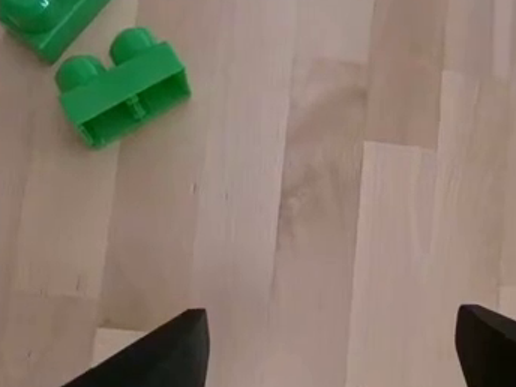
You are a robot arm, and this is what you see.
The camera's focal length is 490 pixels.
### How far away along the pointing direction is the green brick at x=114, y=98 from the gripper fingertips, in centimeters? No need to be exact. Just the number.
15

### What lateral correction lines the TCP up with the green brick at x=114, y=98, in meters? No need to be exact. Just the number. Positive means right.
-0.09

